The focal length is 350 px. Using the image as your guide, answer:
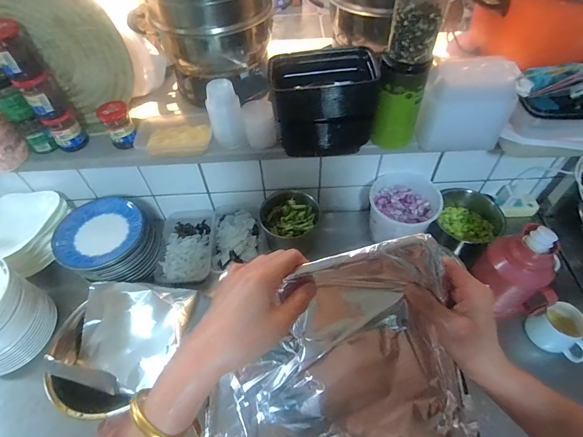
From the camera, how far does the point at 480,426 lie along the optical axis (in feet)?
2.168

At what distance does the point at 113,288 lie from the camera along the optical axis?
0.804 meters

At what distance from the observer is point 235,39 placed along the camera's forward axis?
81.0 centimetres

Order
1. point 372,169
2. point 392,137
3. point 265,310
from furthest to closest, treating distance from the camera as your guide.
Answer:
point 372,169
point 392,137
point 265,310

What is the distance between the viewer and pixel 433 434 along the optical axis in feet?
1.366

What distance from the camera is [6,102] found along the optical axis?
699 millimetres

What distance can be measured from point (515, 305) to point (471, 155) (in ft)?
1.287

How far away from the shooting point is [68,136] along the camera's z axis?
0.780m

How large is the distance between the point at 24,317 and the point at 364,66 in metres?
0.883

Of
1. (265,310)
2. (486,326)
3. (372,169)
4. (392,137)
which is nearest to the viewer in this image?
(265,310)

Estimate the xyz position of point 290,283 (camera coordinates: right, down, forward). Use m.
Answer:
(-0.001, 0.067, 0.362)

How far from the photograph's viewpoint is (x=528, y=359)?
0.843 metres

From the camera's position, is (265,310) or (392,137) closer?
(265,310)

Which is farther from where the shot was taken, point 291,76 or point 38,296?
point 38,296

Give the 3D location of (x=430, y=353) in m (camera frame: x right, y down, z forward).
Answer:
(0.163, 0.158, 0.412)

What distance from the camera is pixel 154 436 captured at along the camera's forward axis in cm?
26.8

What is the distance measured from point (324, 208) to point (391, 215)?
0.683 ft

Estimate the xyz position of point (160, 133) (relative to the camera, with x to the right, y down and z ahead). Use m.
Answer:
(-0.301, -0.196, 0.807)

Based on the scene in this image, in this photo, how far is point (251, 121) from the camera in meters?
0.771

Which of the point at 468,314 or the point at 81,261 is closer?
the point at 468,314

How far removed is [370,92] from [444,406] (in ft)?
1.789

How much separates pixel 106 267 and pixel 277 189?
449 mm

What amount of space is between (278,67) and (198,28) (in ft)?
0.777
